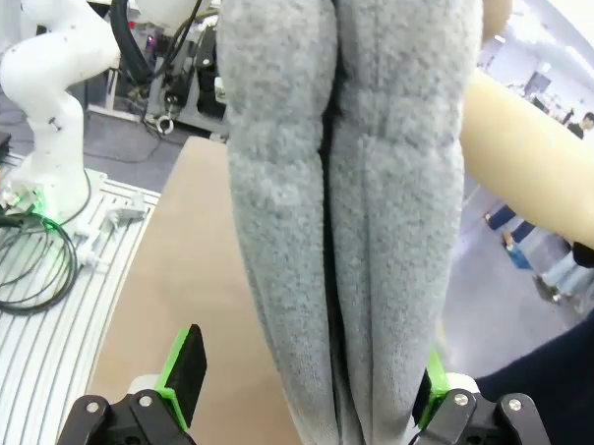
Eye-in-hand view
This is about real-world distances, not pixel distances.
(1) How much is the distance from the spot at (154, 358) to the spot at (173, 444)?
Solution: 39.7 cm
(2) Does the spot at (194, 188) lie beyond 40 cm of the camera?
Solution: yes
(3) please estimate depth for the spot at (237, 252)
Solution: 60.7 cm
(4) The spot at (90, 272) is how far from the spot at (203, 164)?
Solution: 32.9 cm
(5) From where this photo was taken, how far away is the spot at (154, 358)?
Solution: 41.7 cm
